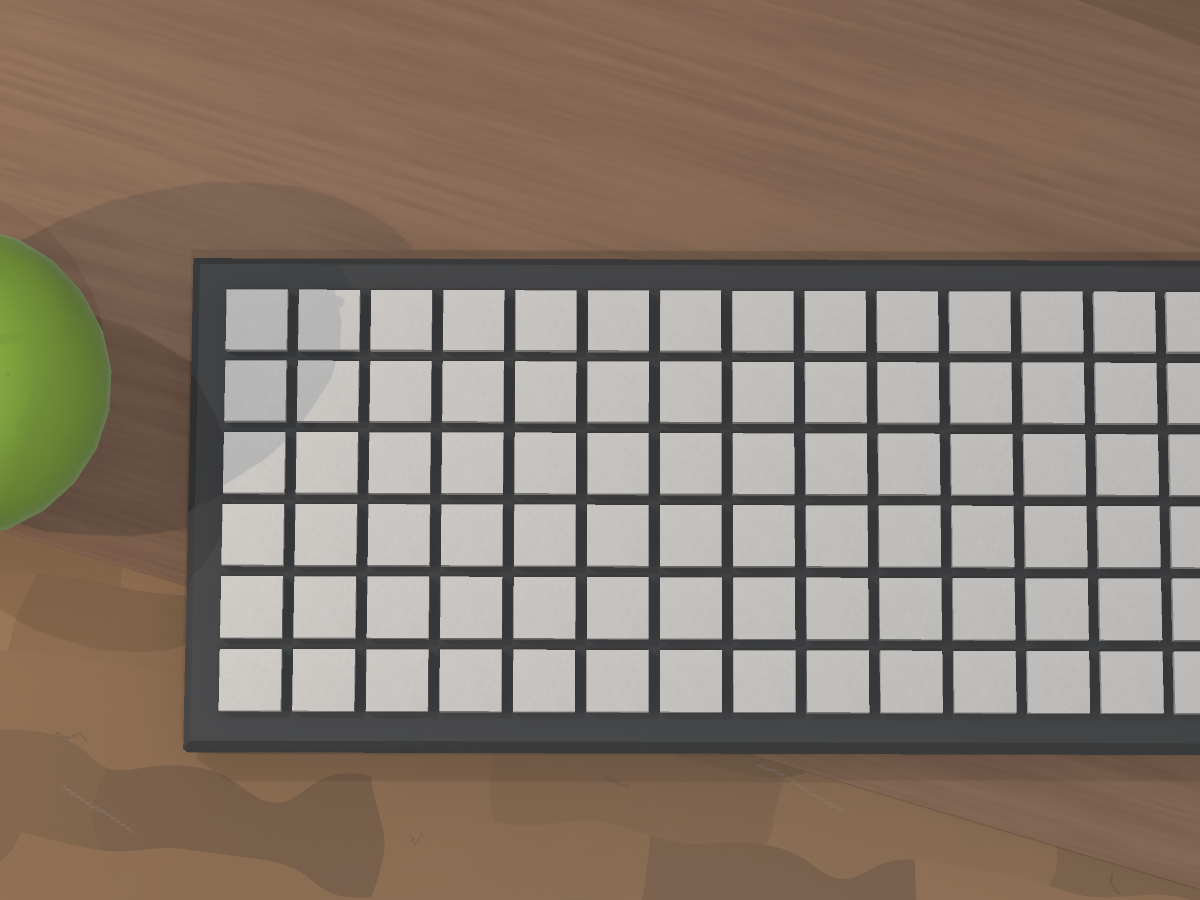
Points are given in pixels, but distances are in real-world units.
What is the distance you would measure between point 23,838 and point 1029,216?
1.029ft

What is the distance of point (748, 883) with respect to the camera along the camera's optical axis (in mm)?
1004

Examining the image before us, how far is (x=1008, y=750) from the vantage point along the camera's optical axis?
99.6 cm

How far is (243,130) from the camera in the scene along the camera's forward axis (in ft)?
3.401

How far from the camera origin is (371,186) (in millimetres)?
1034

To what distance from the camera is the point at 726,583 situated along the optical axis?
3.287 ft

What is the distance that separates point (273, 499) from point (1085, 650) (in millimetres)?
215

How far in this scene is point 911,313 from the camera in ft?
3.316

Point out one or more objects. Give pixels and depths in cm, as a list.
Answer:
- keyboard [694,506]: 100.2 cm

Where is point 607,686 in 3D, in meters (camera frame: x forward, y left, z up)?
(0.995, -0.002, -0.061)

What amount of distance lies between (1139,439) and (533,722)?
174 millimetres

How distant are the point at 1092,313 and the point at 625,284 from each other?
0.123 meters

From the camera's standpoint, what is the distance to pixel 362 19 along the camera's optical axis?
41.01 inches

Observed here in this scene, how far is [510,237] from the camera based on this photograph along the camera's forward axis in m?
1.032

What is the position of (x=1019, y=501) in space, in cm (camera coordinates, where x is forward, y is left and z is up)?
(100.5, -11.0, -1.3)
